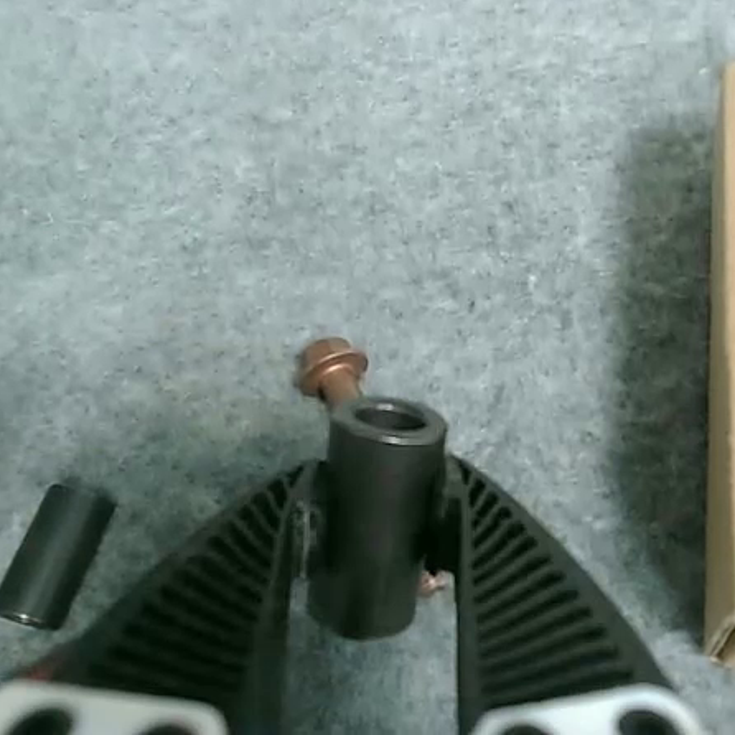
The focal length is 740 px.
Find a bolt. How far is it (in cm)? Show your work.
Location: (332, 365)
Endpoints: (302, 353), (358, 388)
Span in the image = sqrt((358 - 302)**2 + (388 - 353)**2) = 66 px
True span ~ 1.9 cm
Depth = focal length * true span / span in the image = 740 * 1.9 / 66 = 21.3 cm
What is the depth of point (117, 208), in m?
0.273
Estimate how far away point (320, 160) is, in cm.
27.0
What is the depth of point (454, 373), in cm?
21.1
